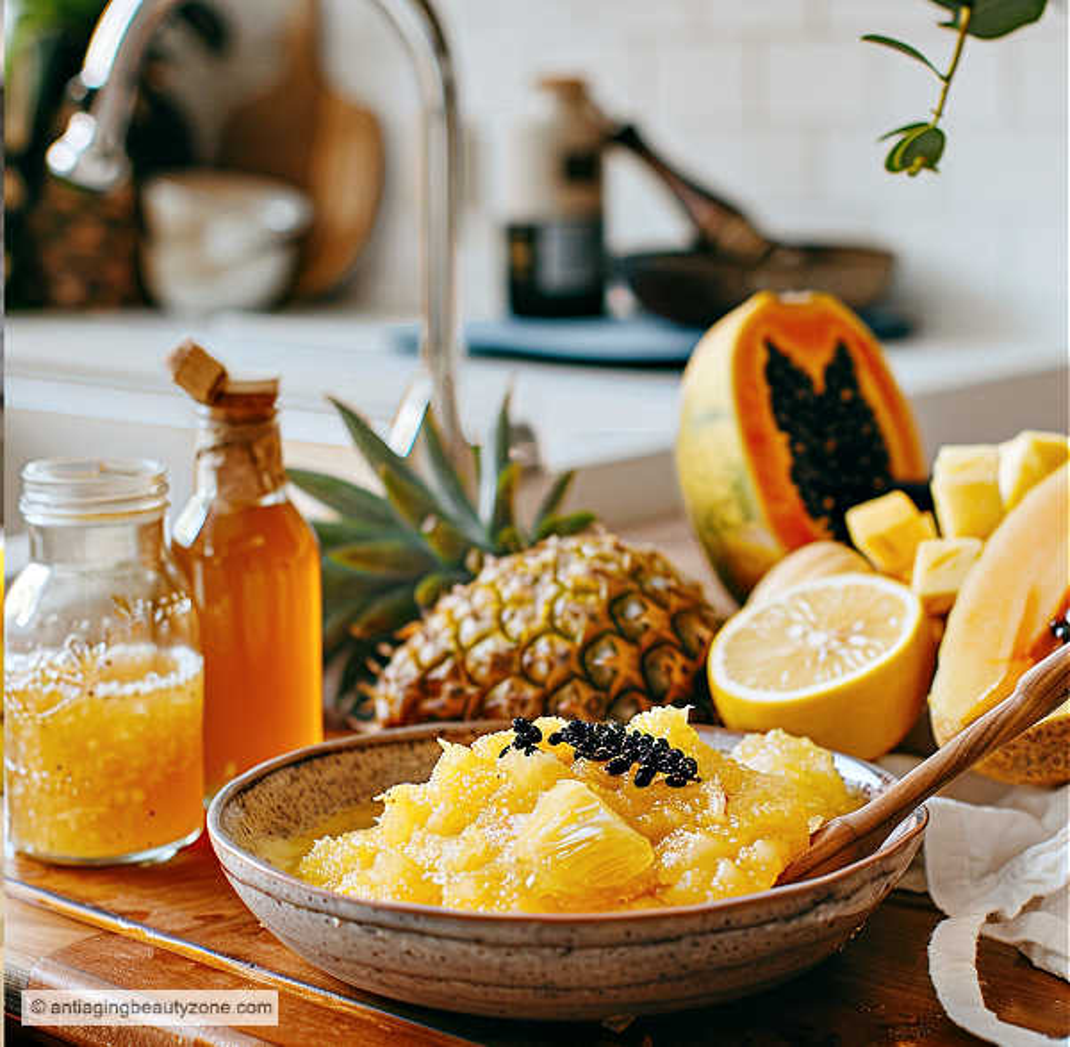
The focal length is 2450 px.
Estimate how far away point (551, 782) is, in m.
0.721
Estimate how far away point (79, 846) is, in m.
0.828
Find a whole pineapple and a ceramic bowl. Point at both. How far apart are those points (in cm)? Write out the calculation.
Whole pineapple: pixel (494, 598), depth ~ 92.3 cm
Ceramic bowl: pixel (525, 942), depth ~ 67.8 cm
Difference in the image plane ~ 8.9 cm
Depth difference = 92.3 - 67.8 = 24.5 cm
Straight-line distance = sqrt(difference in the image plane**2 + depth difference**2) = sqrt(8.9**2 + 24.5**2) = 26.1 cm
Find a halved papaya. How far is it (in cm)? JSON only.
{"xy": [787, 430], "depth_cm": 105.4}
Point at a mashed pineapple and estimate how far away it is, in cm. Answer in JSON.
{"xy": [587, 826], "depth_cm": 69.4}
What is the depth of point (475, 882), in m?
0.696
